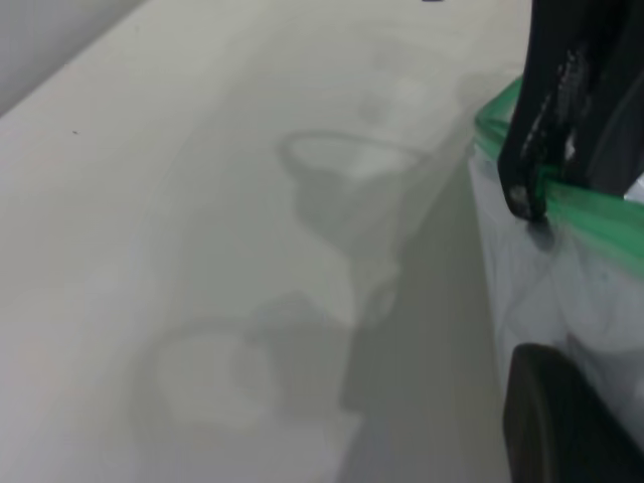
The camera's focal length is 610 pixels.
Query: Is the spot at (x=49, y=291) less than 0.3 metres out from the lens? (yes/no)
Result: yes
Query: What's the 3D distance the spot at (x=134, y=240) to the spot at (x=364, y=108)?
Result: 0.147 metres
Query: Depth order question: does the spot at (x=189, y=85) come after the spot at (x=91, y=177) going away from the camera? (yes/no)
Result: yes
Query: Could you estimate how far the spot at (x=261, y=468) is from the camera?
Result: 0.201 metres
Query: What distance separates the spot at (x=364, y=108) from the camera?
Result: 0.334 metres
